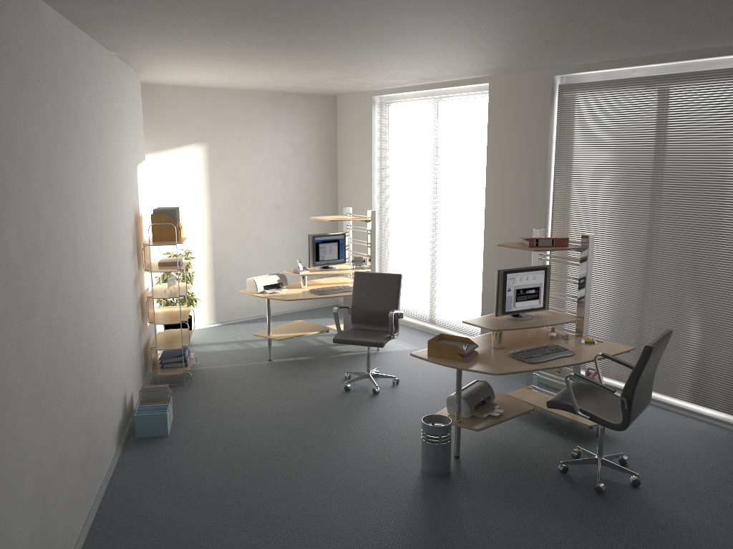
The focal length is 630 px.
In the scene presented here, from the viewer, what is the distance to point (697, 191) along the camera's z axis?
205 inches

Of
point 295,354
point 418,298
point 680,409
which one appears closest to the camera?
point 680,409

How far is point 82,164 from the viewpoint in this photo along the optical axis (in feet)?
13.3

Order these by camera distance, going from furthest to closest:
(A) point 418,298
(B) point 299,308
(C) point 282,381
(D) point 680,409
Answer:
(B) point 299,308
(A) point 418,298
(C) point 282,381
(D) point 680,409

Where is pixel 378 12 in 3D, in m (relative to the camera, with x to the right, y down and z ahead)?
(0.07, -1.50, 3.63)

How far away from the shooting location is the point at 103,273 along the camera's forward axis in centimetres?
451

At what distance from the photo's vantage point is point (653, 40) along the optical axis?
4536 millimetres

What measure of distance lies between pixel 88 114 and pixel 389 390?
3465 millimetres

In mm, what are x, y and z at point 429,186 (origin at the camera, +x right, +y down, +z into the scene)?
(768, -1072, 7697)

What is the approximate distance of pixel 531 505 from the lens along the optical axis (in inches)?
159

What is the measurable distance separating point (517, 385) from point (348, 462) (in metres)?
2.21

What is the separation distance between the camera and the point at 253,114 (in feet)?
26.7

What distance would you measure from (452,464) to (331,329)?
3.69 meters

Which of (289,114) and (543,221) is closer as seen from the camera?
(543,221)

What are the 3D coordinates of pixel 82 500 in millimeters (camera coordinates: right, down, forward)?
(-1683, 1343, 3764)

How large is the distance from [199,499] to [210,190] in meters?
4.67

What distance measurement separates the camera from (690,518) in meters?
3.88

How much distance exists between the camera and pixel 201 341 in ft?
24.8

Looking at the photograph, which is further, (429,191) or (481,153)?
(429,191)

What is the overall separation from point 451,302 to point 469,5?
4.59 metres

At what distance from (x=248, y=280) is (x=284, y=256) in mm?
1965

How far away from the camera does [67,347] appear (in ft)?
11.7

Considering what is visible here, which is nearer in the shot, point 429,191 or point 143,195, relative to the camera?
point 143,195
